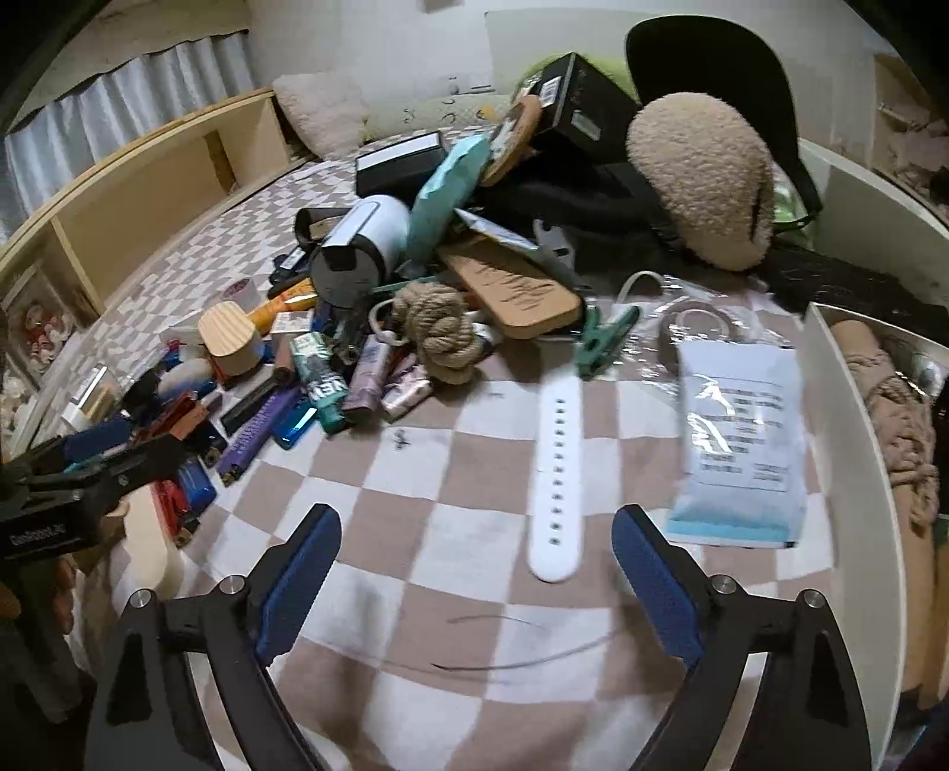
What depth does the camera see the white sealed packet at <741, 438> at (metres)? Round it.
0.13 m.
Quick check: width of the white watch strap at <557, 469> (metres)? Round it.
0.02 m.
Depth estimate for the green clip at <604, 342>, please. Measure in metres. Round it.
0.18 m.
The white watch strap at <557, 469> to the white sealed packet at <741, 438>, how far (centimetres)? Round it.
8 cm.
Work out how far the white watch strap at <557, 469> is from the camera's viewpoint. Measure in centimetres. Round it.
16 cm.
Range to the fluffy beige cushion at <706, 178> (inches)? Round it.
7 in.
